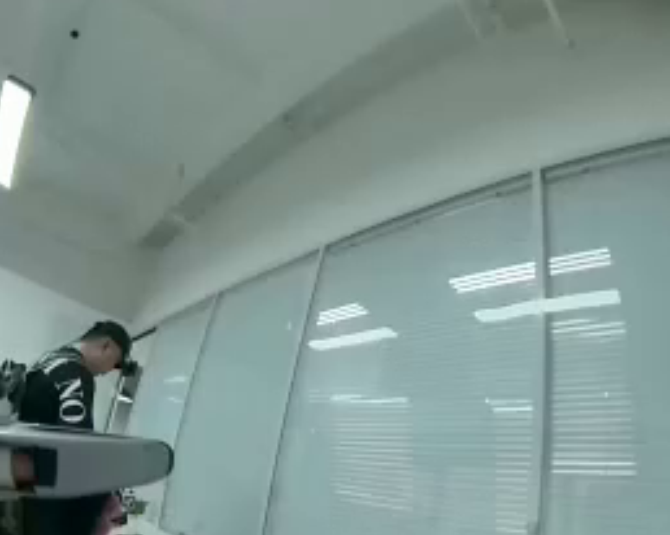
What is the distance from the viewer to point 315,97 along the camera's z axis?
9.164 ft

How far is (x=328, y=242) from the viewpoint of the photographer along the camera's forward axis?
6.713 feet

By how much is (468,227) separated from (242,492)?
1.486 meters

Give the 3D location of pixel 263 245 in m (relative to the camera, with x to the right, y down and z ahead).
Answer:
(-0.464, -0.148, 2.637)

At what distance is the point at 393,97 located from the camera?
254.3 cm

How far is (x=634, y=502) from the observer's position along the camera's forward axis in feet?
2.009

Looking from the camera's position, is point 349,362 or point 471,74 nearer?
point 349,362

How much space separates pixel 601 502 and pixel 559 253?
773 millimetres

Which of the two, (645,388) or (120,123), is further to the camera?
(120,123)

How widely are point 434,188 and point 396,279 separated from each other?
0.467m

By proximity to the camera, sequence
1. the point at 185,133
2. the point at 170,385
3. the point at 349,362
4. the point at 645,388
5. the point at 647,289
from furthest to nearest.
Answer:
1. the point at 185,133
2. the point at 170,385
3. the point at 349,362
4. the point at 647,289
5. the point at 645,388

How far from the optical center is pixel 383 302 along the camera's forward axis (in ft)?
5.158

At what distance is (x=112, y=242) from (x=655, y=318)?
195.75 inches

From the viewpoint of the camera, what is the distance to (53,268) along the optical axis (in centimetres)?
401.3

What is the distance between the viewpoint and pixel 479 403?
1040 mm

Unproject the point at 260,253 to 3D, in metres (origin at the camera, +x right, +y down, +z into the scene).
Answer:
(-0.476, -0.097, 2.610)

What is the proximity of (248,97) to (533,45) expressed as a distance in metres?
1.846

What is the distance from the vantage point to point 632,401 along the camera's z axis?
749 mm

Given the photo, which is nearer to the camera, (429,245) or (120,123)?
(429,245)

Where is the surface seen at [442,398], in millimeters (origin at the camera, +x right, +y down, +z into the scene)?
(331, 403, 1136)

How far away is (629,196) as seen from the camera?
1.074 m

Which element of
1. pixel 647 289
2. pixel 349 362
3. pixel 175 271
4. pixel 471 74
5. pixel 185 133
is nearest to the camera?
pixel 647 289

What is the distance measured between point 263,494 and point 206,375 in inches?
40.44
